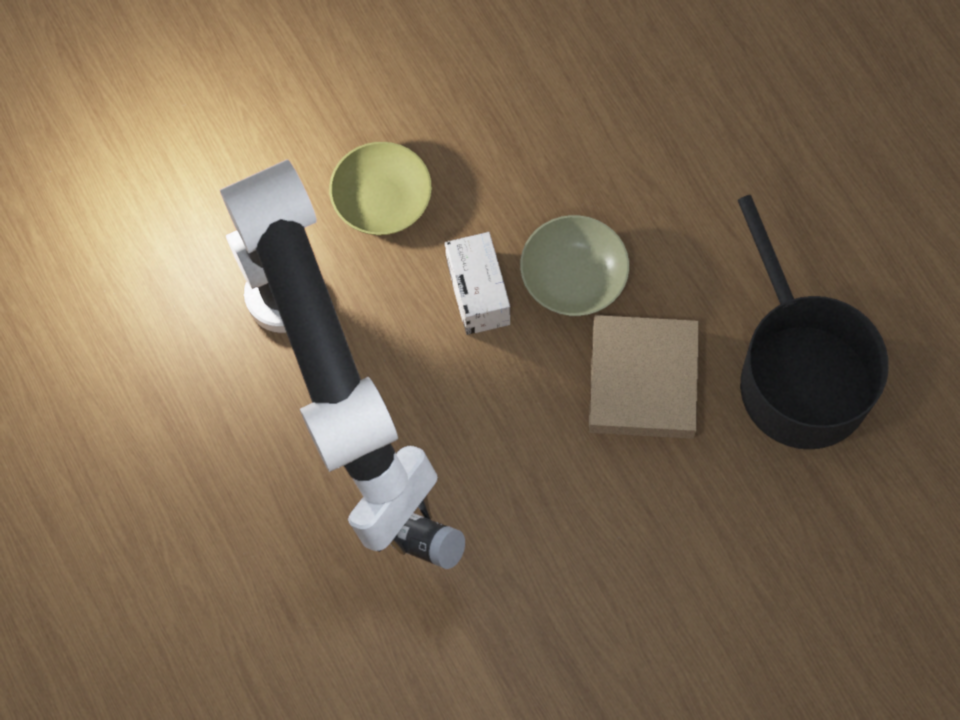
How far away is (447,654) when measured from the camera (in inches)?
99.38

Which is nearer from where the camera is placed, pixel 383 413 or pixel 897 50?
pixel 383 413

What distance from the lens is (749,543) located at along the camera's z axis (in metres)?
2.574

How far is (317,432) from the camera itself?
6.916 ft

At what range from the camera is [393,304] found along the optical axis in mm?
2706

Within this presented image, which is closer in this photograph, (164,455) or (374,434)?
(374,434)

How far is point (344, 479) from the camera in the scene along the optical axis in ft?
8.574

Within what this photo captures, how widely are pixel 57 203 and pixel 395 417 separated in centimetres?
63.6

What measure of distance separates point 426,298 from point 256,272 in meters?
0.316

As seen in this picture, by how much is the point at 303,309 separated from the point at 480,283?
0.546 m

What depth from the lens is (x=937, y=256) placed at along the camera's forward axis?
2723mm

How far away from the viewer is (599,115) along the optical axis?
2811mm

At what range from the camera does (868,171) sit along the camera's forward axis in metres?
2.773

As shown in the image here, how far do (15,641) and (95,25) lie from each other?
3.276 ft

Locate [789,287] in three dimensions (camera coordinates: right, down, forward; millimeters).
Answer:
(448, -105, 2587)

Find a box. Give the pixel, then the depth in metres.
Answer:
(644, 377), 2.620 metres

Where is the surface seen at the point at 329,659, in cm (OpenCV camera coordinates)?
(-21.3, 42.3, 252.4)

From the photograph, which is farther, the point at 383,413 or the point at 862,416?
the point at 862,416
